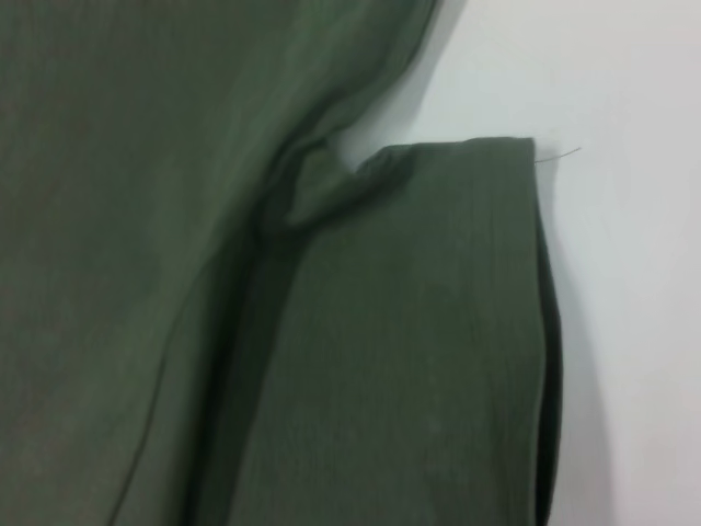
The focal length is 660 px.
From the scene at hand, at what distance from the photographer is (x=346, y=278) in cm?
22.1

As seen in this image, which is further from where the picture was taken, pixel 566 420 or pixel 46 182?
pixel 46 182

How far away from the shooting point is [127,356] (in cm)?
22.1

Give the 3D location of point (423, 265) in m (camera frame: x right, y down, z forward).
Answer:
(0.022, 0.000, 0.219)

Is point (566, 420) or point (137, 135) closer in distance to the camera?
point (566, 420)

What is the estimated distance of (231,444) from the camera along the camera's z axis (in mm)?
212

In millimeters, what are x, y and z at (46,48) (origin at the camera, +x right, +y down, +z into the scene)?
(-118, -83, 255)

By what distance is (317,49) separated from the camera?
0.781 feet

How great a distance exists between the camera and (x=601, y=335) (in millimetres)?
207

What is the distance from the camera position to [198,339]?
0.214 m

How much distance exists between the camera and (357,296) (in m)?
0.218

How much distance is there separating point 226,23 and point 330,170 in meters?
0.074

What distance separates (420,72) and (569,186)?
6.7 cm

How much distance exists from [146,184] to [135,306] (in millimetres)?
45

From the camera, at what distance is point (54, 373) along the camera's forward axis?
223mm

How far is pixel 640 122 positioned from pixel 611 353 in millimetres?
79

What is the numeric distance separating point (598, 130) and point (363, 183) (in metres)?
0.081

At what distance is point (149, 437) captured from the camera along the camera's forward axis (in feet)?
0.687

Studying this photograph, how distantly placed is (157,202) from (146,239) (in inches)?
0.56

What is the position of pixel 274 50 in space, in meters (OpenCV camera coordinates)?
(-0.030, -0.079, 0.245)
